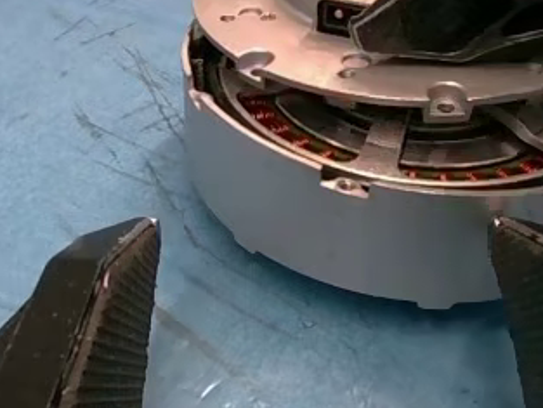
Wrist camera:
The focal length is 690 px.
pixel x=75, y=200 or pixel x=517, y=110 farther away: pixel x=75, y=200
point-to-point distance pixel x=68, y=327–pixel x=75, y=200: 7.7 cm
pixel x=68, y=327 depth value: 7.5 cm
